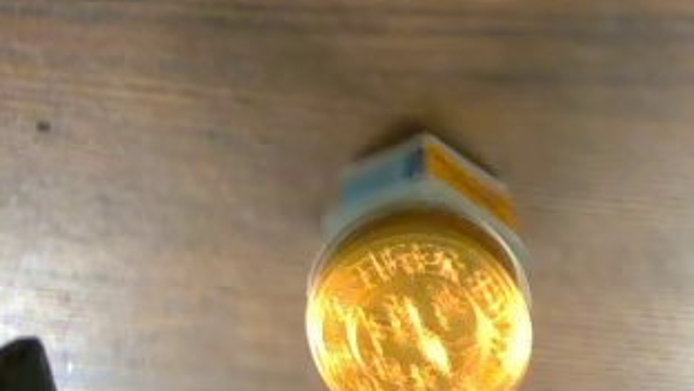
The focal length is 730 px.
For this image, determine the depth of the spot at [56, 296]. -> 7.8 in
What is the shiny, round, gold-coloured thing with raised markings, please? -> A lid, probably on a jar
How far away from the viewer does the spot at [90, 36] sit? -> 6.8 in
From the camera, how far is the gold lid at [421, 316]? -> 4.9 in
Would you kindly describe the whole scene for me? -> A container with a shiny gold top sits on a brown wood-grain surface, with light blue and orange-yellow colouring on its angled sides. A small dark object, possibly part of the gripper, shows at the bottom left corner. The picture is rather blurry, and light is reflecting off the surface at the left.
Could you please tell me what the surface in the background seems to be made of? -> It seems to be made of wood, or something with a wood-grain finish.
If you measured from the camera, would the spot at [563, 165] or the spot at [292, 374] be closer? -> the spot at [563, 165]
